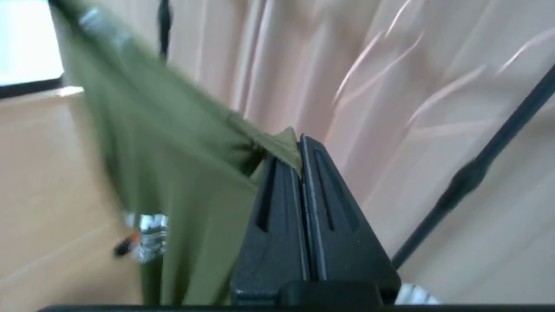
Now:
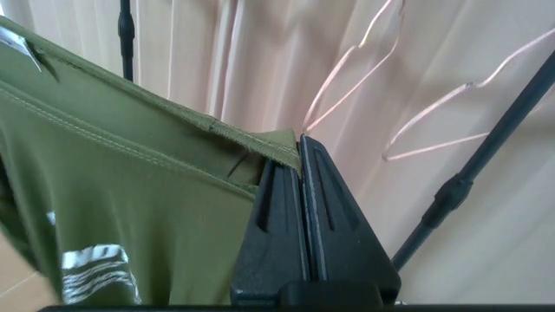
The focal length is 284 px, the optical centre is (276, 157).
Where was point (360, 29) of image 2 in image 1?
[386, 20]
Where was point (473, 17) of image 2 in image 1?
[500, 10]
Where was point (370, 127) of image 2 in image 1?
[391, 117]
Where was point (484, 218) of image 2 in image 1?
[501, 211]
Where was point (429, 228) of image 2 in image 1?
[444, 211]
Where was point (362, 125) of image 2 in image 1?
[383, 115]
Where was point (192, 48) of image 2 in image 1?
[222, 37]
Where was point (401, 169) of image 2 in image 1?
[420, 159]
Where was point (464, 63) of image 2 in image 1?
[488, 56]
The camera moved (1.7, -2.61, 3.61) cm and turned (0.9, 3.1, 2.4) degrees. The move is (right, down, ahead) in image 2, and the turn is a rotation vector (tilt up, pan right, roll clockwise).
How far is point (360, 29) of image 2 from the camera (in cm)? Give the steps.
Match in image 1: (386, 20)
Lens distortion: small
Without the rotation = (386, 20) rotated by (-0.9, -3.1, -2.4) degrees = (362, 24)
Disparity in y = 24 − 29 = -5 px, too small to triangulate
Depth by eye ≈ 57.1 cm
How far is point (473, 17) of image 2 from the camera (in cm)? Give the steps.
Match in image 1: (500, 10)
Lens distortion: small
Without the rotation = (500, 10) rotated by (-0.9, -3.1, -2.4) degrees = (469, 13)
Disparity in x = 469 − 473 = -4 px, too small to triangulate
Depth by eye ≈ 49.1 cm
